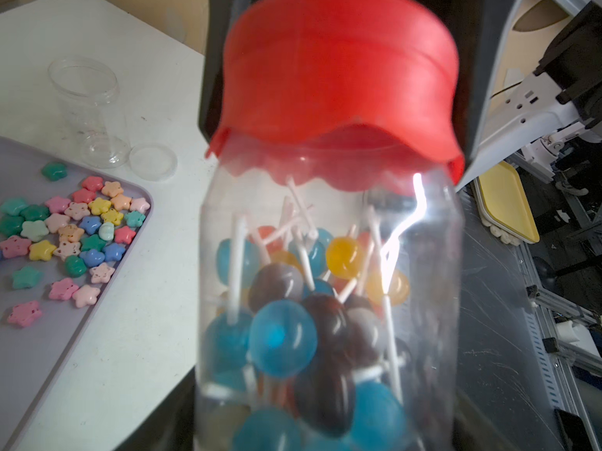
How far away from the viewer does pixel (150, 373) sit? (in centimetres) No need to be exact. 31 centimetres, roughly.
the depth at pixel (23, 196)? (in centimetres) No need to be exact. Roughly 34 centimetres from the viewpoint.
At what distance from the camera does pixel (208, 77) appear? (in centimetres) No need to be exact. Estimated at 8 centimetres.
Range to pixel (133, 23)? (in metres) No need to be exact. Close to 0.56 metres.
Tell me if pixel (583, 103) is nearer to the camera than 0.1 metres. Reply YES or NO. NO.
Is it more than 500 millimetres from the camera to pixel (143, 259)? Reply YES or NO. NO.
